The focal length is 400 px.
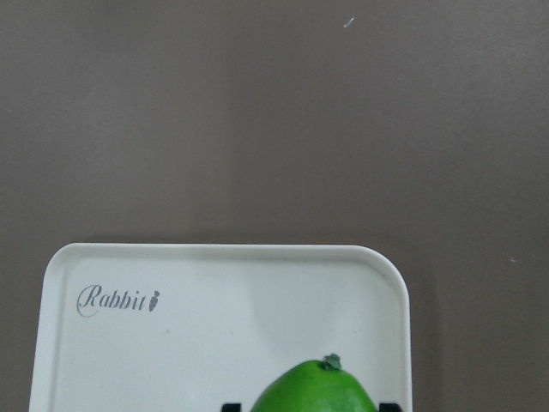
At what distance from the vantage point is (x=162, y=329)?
0.312 metres

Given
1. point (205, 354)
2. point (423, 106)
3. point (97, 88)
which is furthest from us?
point (97, 88)

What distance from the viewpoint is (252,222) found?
0.300 meters

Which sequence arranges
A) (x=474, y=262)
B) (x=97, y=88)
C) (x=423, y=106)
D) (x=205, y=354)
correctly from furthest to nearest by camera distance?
(x=97, y=88) → (x=205, y=354) → (x=423, y=106) → (x=474, y=262)

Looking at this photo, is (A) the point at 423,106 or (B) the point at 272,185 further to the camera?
(B) the point at 272,185

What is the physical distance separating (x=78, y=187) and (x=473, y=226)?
334mm

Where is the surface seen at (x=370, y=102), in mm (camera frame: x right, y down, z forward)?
(67, -72, 280)

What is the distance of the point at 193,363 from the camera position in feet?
0.976

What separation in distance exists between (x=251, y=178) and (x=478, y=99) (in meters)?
0.164

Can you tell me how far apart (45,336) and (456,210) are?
0.350 metres

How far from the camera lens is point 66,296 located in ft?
1.163

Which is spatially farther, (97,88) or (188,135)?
(97,88)

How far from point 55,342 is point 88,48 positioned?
0.282m

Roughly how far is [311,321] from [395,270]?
0.067 m

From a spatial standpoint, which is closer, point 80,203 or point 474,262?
point 474,262

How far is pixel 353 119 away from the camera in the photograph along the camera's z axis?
0.927 feet

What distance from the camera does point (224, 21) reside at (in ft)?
1.111

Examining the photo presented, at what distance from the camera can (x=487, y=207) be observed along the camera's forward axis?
0.795 feet

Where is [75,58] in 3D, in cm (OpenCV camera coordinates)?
(-20.4, -14.8, 40.2)

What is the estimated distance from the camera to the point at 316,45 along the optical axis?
30.3 centimetres

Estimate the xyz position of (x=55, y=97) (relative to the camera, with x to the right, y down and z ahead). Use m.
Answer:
(-0.225, -0.110, 0.404)

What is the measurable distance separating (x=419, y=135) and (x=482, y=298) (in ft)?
0.359

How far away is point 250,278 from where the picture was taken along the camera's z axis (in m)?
0.292
